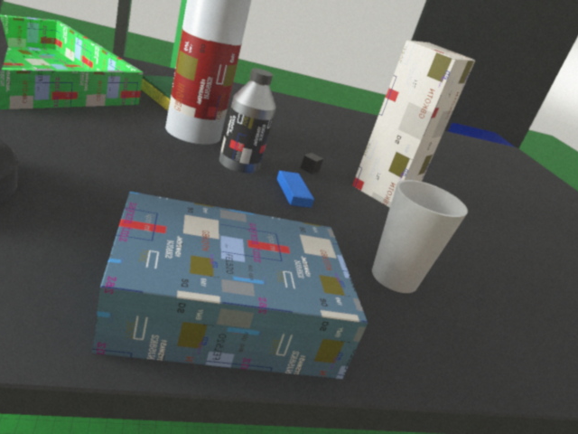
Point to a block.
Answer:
[312,163]

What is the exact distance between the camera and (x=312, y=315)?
38.3 cm

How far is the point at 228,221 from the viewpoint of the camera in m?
0.468

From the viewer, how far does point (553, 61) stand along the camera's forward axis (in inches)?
83.56

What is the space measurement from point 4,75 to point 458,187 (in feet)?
2.474

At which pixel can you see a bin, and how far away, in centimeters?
(60, 84), 73.3 centimeters

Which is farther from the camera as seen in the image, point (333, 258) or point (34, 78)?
point (34, 78)

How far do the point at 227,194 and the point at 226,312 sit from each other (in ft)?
0.995

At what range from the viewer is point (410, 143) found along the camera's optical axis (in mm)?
723

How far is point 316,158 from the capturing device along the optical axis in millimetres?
795

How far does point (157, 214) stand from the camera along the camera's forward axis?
0.445 m

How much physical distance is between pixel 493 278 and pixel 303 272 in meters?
0.345

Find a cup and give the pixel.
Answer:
[415,233]

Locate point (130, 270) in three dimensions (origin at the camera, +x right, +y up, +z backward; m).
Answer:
(-0.116, -0.039, -0.368)

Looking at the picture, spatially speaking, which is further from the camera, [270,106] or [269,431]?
[269,431]

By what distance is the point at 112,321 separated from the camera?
361 mm

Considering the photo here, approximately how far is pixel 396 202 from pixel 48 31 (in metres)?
0.785

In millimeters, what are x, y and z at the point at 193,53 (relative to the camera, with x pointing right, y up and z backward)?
(-135, 231, -713)

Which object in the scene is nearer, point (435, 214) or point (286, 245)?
point (286, 245)

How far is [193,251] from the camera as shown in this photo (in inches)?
16.19
